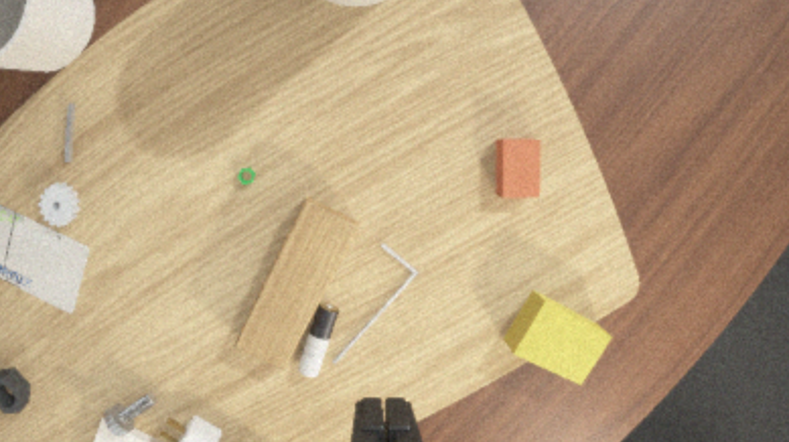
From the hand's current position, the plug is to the left.
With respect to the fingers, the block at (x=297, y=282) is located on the left.
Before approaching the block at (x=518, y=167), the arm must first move 0.093m to the right and 0.058m up.
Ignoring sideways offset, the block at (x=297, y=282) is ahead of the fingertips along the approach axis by 0.166m.
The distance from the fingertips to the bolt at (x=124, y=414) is 0.267m.
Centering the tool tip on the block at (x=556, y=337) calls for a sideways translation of 0.128m to the right.
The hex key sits 0.190m from the gripper's fingertips.
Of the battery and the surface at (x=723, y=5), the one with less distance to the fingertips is the battery.
